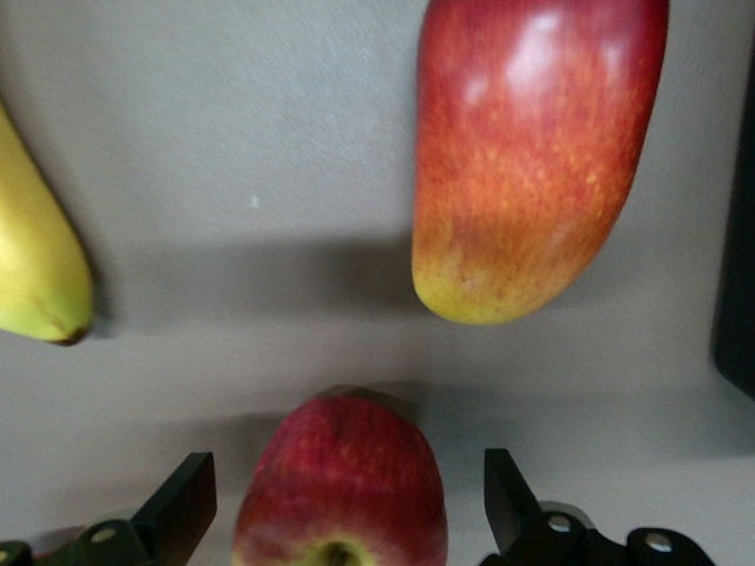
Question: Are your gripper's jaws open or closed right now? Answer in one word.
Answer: Open

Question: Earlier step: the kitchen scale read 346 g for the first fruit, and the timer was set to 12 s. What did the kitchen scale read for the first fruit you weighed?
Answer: The scale read 346 g for the first fruit.

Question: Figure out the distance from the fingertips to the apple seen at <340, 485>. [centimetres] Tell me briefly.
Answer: approx 3.2 cm

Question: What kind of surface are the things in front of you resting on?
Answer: They are resting on a plain, light grey surface.

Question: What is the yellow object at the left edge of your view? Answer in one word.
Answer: Banana

